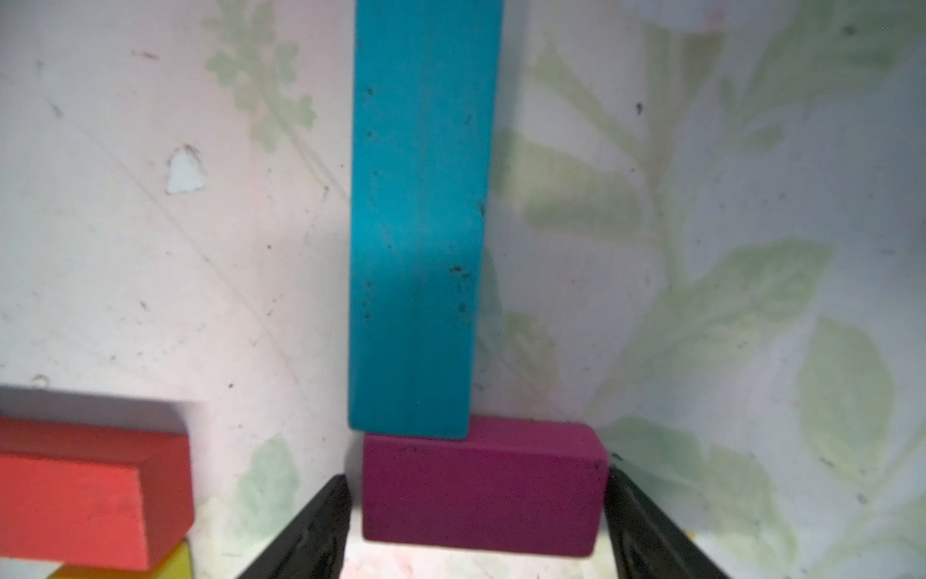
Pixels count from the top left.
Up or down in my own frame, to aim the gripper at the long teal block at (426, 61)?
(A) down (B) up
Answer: B
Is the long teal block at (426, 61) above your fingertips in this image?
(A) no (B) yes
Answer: B
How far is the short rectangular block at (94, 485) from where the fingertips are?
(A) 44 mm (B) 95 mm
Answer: B
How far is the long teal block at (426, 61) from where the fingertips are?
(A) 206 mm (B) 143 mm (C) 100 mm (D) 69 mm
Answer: C
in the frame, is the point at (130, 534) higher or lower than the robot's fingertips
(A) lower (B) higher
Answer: A
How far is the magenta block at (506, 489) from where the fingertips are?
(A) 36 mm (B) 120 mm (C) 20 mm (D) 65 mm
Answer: C
